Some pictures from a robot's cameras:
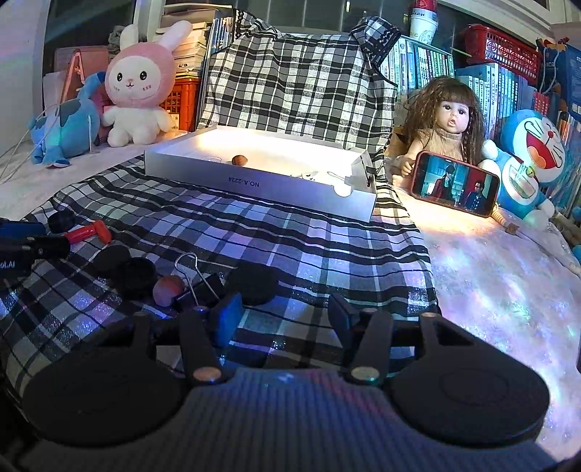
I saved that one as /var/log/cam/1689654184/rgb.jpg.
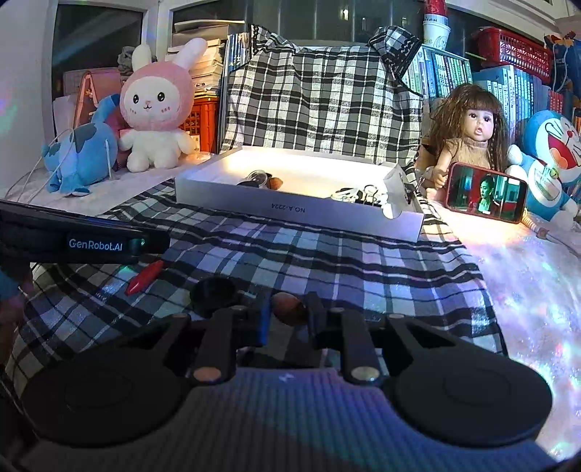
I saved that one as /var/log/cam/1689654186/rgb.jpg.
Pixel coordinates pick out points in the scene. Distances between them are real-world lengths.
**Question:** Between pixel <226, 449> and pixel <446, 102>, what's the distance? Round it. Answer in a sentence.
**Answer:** Pixel <446, 102> lies at a distance from pixel <226, 449> of about 53 centimeters.

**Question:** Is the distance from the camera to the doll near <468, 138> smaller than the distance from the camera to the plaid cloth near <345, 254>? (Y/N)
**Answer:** N

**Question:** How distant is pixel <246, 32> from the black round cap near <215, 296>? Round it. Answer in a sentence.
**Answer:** The distance from the black round cap near <215, 296> to pixel <246, 32> is 59 centimeters.

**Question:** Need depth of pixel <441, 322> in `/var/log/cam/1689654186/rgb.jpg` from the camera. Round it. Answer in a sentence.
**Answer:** The z-distance from the camera to pixel <441, 322> in `/var/log/cam/1689654186/rgb.jpg` is 17 centimeters.

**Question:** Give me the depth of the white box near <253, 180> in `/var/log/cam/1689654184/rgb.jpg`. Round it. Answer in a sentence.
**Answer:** From the lens, the white box near <253, 180> in `/var/log/cam/1689654184/rgb.jpg` is about 30 centimeters away.

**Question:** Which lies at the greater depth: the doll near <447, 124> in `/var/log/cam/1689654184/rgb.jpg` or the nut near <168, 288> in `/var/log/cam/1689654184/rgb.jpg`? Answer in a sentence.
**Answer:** Ranking the doll near <447, 124> in `/var/log/cam/1689654184/rgb.jpg` and the nut near <168, 288> in `/var/log/cam/1689654184/rgb.jpg` by depth, the farther comes out as the doll.

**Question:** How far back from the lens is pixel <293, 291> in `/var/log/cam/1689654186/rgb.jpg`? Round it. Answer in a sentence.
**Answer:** The depth of pixel <293, 291> in `/var/log/cam/1689654186/rgb.jpg` is 20 centimeters.

